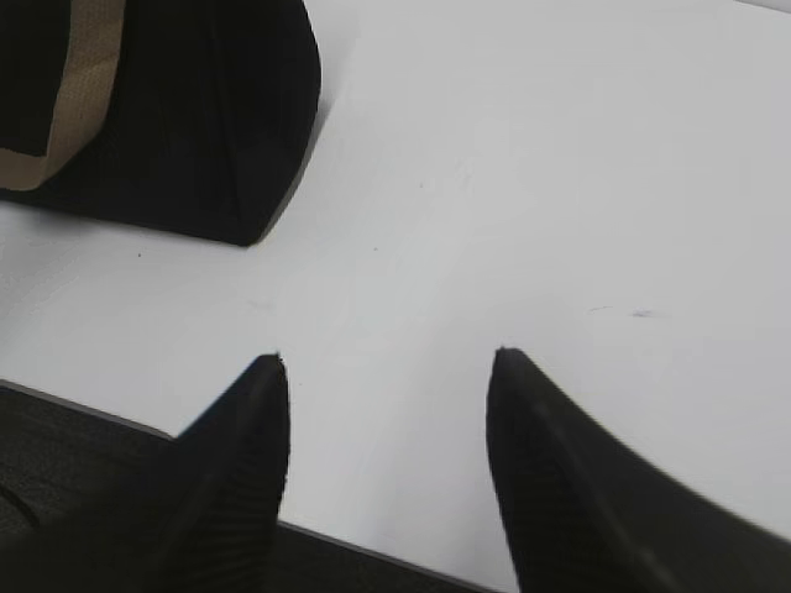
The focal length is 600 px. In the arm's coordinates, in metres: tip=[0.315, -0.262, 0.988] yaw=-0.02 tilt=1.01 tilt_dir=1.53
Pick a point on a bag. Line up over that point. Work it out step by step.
Bag: pixel (195, 153)
Where the gripper would land: (372, 562)
Gap right in the image ≈ -0.101 m
Gap up in the image ≈ 0.201 m
Image right, in the arm's axes = (cos(yaw), sin(yaw)) = (cos(-0.02), sin(-0.02)) = (1.000, -0.020)
Image up, in the arm's axes = (-sin(yaw), cos(yaw)) = (0.020, 1.000)
Move = gap right · image right + gap up · image up = -0.101 · (1.000, -0.020) + 0.201 · (0.020, 1.000) = (-0.097, 0.203) m
New position = tip + move = (0.315, -0.262) + (-0.097, 0.203) = (0.218, -0.059) m
Length of the move = √((-0.097)² + 0.203²) = 0.225 m
Lined up before the move (within 0.02 m)? 0.225 ≥ 0.02, so no
